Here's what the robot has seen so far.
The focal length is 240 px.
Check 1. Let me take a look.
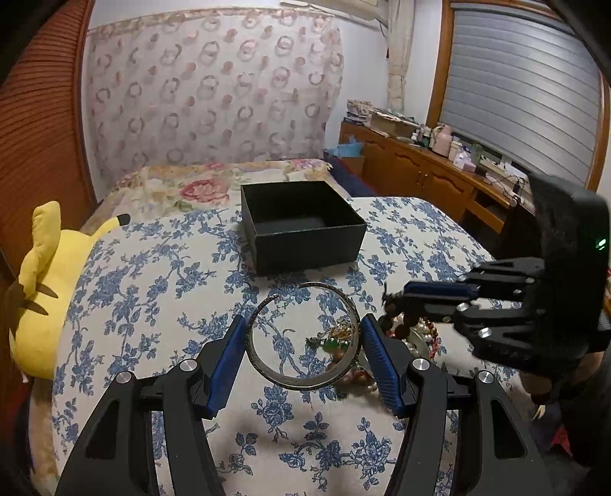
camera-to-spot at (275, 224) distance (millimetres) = 343
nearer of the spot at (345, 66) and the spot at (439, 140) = spot at (439, 140)
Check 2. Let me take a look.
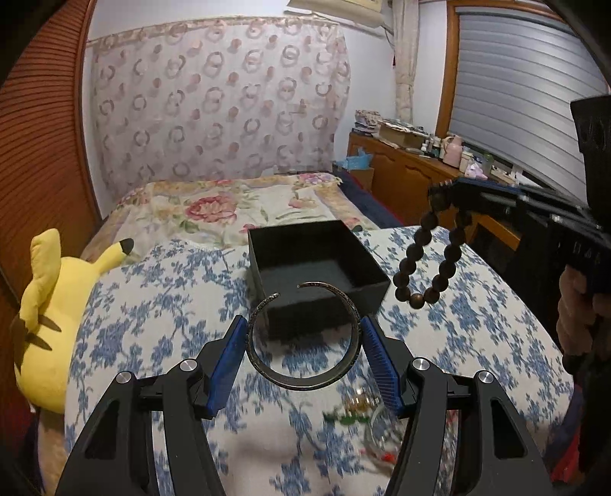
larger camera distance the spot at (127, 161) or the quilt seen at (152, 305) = spot at (127, 161)
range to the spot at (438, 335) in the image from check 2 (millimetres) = 244
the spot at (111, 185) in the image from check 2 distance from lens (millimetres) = 1493
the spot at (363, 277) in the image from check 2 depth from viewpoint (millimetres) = 278
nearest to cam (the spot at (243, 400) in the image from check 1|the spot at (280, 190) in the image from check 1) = spot at (243, 400) in the image from check 1
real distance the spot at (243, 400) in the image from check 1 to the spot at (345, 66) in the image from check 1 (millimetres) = 2534
